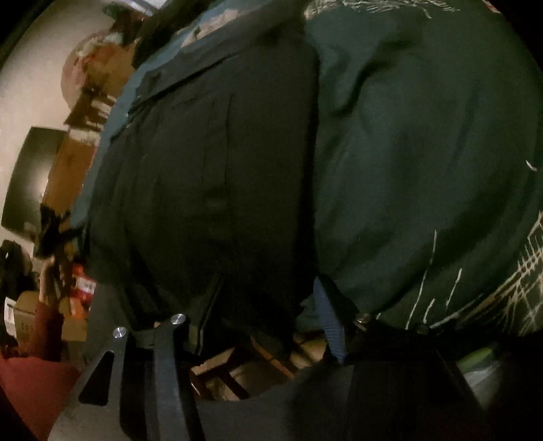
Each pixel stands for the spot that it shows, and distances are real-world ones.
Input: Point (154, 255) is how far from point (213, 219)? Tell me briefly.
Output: About 9.4 cm.
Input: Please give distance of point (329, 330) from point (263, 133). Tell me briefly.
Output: Somewhere around 12.1 cm.
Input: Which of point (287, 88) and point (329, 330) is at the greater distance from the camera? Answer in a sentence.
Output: Point (287, 88) is more distant.
